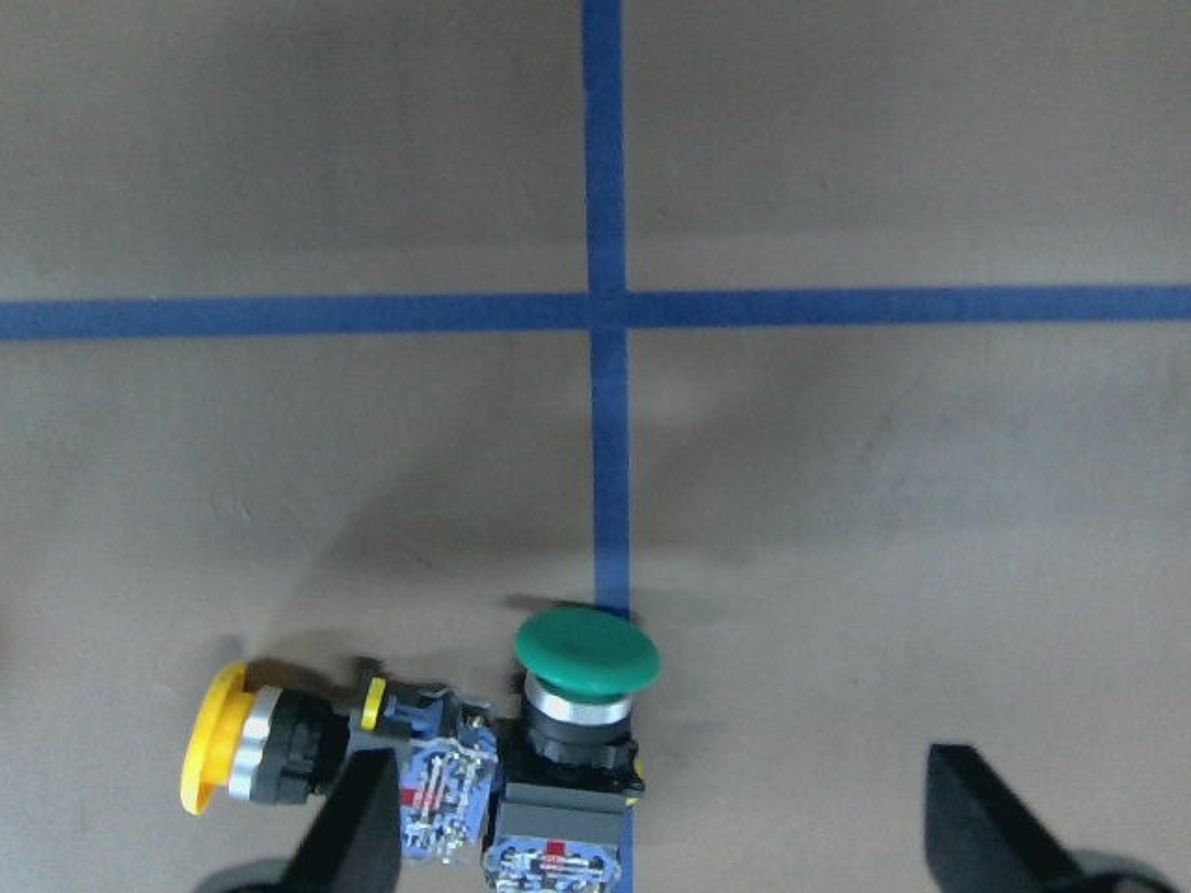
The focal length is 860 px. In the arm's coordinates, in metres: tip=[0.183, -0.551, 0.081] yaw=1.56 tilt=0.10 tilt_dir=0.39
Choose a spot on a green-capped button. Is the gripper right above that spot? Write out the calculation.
Green-capped button: pixel (585, 652)
Where the gripper would land: (632, 593)
Offset right in the picture ≈ -0.014 m
Offset up in the picture ≈ -0.006 m
Picture right, in the arm's axes = (cos(yaw), sin(yaw)) = (cos(1.56), sin(1.56)) = (0.011, 1.000)
Picture up, in the arm's axes = (-sin(yaw), cos(yaw)) = (-1.000, 0.011)
Move = offset right * picture right + offset up * picture up = -0.014 * (0.011, 1.000) + (-0.006) * (-1.000, 0.011) = (0.006, -0.014) m
Target = tip + move = (0.183, -0.551) + (0.006, -0.014) = (0.189, -0.565) m
Length of the move = sqrt(0.006^2 + (-0.014)^2) = 0.015 m
Lined up (within 0.02 m)? 0.015 < 0.02, so yes
